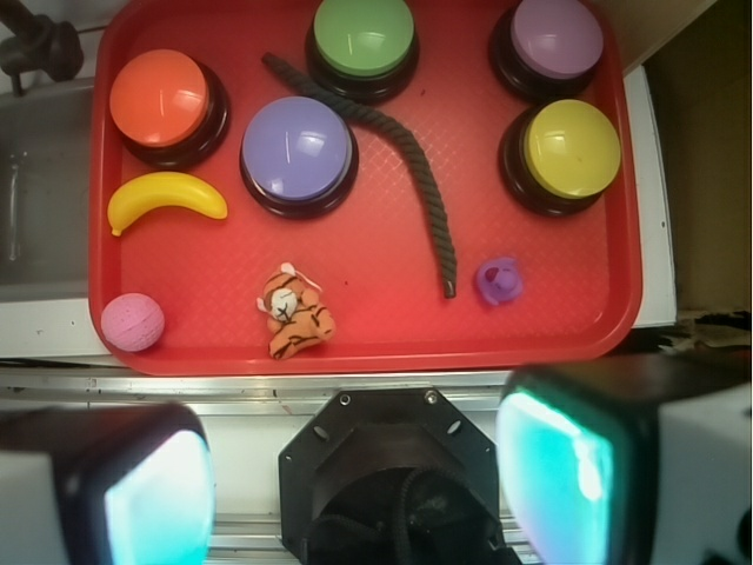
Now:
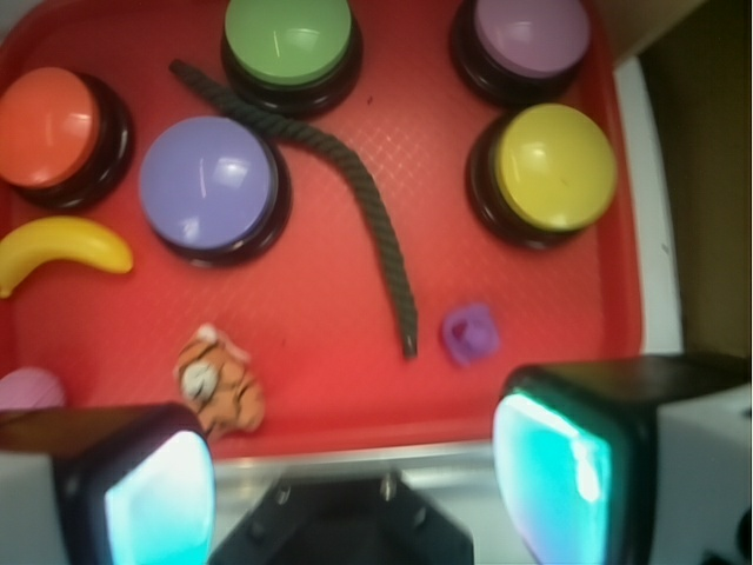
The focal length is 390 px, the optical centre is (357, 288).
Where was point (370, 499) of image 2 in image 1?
[414, 409]
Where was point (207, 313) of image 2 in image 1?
[285, 256]
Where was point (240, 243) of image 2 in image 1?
[318, 198]
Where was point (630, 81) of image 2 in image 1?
[636, 85]
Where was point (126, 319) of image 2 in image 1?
[218, 258]
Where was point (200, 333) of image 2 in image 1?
[282, 269]
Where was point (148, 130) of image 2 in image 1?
[243, 107]
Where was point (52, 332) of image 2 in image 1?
[154, 266]
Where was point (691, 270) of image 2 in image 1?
[684, 241]
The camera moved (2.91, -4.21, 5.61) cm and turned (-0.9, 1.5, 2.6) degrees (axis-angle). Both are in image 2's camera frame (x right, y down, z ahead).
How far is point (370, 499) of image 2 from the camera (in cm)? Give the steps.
In image 1: (414, 409)
Lens distortion: small
With the camera's turn undone = (414, 409) rotated by (0.9, -1.5, -2.6) degrees = (409, 399)
Parallax in y = 399 - 499 = -100 px
Pixels from centre = 399 - 288 = 111 px
Depth = (focal length · move down - pixels from centre · move ahead) / parallax = (390 · (-4.21) - 111 · 5.61) / (-100) = (-1641.9 - 622.71) / (-100) = -2264.61 / (-100) = 22.6 cm
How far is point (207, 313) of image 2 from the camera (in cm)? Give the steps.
In image 1: (285, 256)
Lens distortion: small
With the camera's turn undone = (285, 256) rotated by (0.9, -1.5, -2.6) degrees = (273, 253)
Parallax in x = 273 - 207 = 66 px
Pixels from centre = 273 - 357 = -84 px
Depth = (focal length · move right - pixels from centre · move ahead) / parallax = (390 · 2.91 - (-84) · 5.61) / 66 = (1134.9 - (-471.24)) / 66 = 1606.14 / 66 = 24.3 cm
